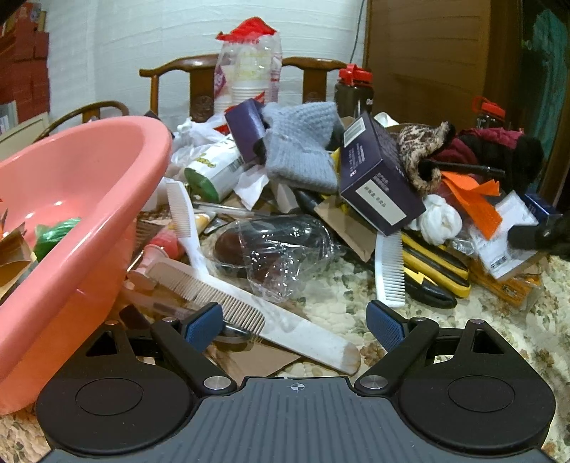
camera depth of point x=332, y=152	9.3 inches
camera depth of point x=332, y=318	7.1 inches
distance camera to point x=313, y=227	7.7 inches
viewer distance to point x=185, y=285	6.7 inches
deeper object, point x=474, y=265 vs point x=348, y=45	point x=348, y=45
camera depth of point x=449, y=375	2.2 inches
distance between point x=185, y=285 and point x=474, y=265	9.6 inches
